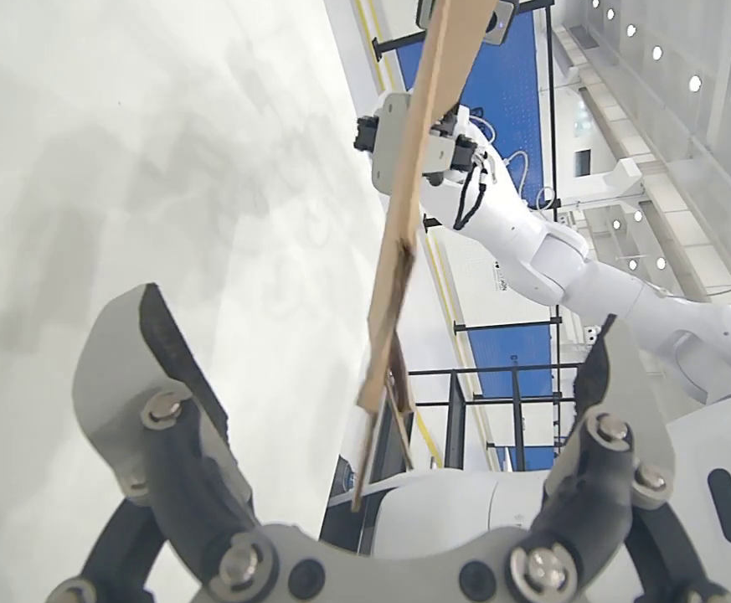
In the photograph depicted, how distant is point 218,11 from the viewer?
1.076ft

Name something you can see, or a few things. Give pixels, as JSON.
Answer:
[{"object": "carton", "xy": [407, 198]}]

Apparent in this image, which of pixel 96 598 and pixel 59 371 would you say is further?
pixel 59 371

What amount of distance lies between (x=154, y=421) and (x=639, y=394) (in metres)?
0.103

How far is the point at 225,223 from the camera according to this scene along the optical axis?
12.70 inches

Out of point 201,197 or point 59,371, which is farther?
point 201,197

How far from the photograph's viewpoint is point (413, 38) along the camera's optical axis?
2.534 m

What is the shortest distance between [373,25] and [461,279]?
7.314ft

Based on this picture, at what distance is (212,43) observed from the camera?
1.048 feet

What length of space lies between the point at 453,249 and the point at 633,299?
128.06 inches

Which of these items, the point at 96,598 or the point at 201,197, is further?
the point at 201,197

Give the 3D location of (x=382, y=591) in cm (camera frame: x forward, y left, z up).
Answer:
(5.4, -0.2, -4.0)

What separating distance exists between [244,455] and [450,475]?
0.399 metres

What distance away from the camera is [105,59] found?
0.752 ft

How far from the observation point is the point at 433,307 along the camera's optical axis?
345.2 centimetres

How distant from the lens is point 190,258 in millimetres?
285

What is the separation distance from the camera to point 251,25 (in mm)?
370

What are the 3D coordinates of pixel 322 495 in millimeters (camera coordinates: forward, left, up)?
(442, 47, -212)
